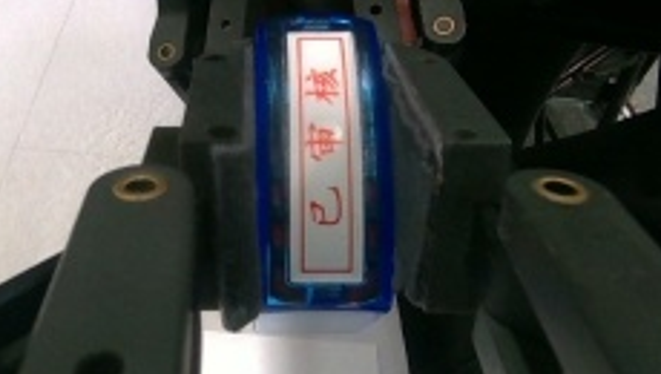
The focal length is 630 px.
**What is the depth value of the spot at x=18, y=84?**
35.0 centimetres

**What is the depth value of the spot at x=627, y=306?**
6.4 centimetres

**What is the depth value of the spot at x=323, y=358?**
28.0 centimetres

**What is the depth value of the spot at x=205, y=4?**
17.3 centimetres

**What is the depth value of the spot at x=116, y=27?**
40.2 centimetres

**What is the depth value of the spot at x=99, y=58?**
37.9 centimetres

